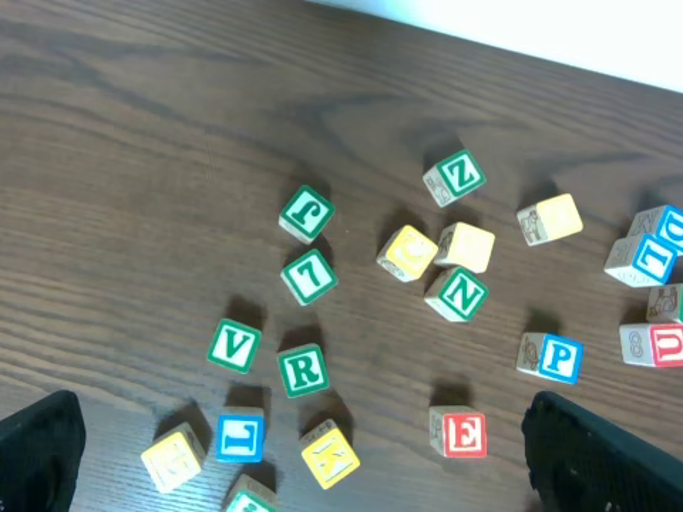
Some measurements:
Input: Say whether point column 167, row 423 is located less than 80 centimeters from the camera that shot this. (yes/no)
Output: Yes.
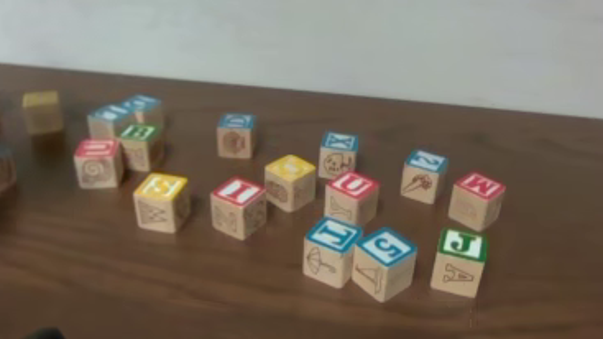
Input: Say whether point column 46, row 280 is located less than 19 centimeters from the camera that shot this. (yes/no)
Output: No.
